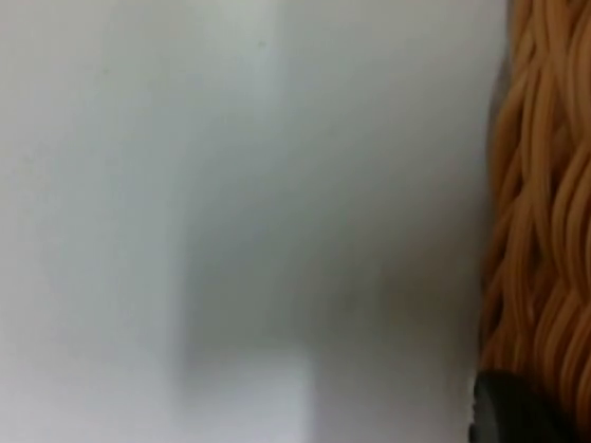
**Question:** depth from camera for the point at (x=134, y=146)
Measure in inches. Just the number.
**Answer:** 4.6

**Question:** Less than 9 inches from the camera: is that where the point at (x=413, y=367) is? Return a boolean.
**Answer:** True

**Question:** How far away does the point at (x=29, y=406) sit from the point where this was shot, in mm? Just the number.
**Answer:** 121

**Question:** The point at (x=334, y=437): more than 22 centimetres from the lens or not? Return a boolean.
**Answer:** False

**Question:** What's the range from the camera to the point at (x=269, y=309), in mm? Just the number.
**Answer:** 132

